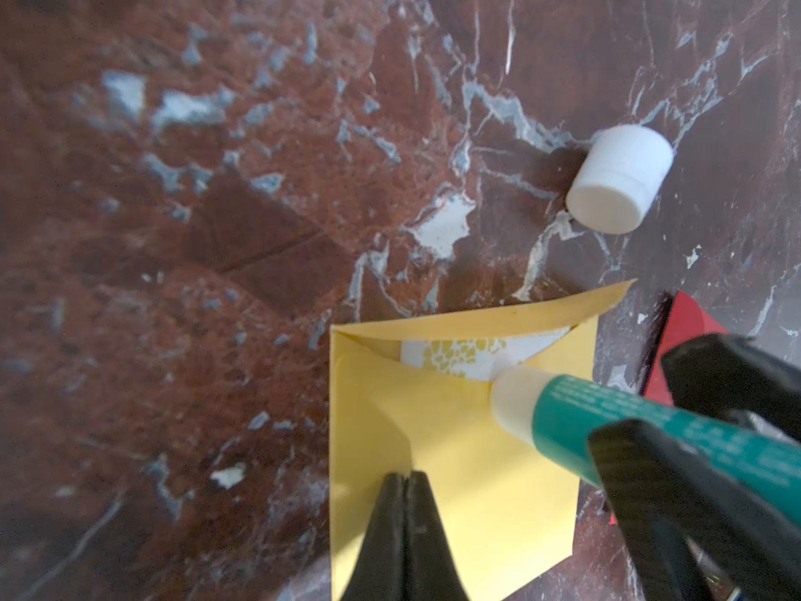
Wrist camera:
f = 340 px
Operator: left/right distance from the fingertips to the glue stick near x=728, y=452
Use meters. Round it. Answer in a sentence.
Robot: The sideways correction needed to align the end effector with the glue stick near x=728, y=452 is 0.06 m to the right.
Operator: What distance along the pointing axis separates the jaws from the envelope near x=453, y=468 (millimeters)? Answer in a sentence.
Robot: Along the tool axis, the envelope near x=453, y=468 sits beyond the tool tip by 11 mm.
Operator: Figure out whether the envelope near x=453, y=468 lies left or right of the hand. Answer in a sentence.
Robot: Compared with the jaws, the envelope near x=453, y=468 is off to the right.
